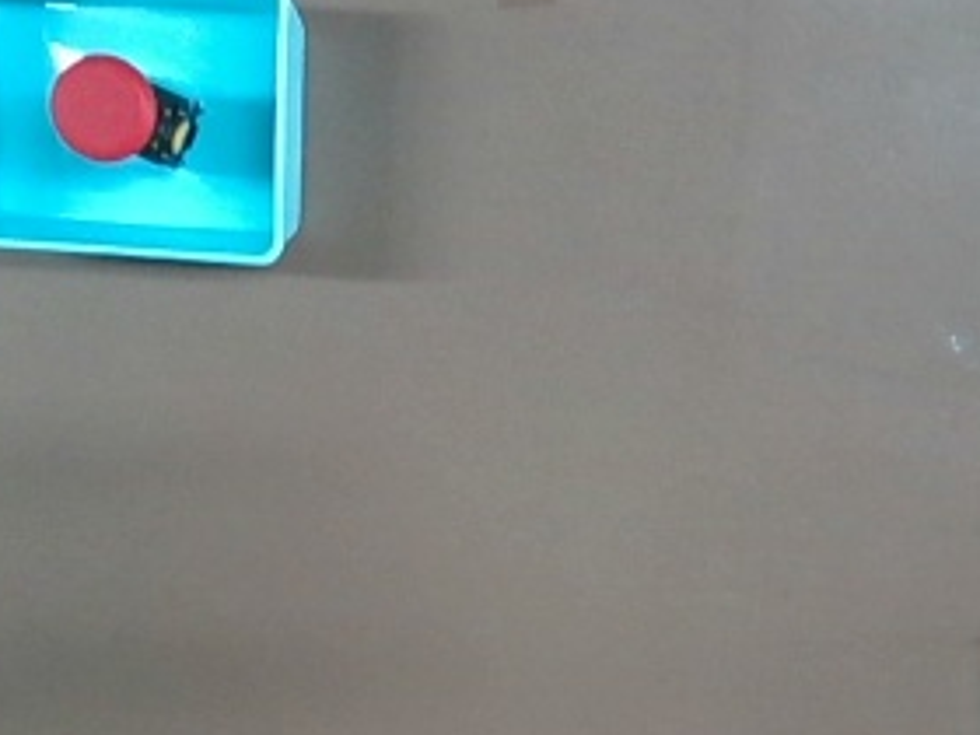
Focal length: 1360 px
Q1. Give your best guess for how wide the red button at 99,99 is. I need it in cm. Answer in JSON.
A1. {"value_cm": 3.9}

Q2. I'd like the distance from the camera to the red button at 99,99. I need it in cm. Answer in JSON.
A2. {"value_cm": 49.4}

